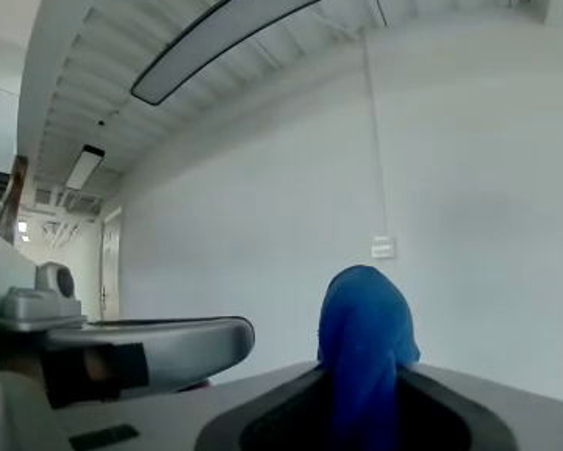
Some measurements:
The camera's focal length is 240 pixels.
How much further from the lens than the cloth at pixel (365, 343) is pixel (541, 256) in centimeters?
Pixel (541, 256) sits 36.6 centimeters further back.
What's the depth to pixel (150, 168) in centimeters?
The depth is 232.2 centimeters.
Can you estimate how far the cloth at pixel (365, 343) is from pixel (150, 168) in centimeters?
They're about 266.7 centimeters apart.
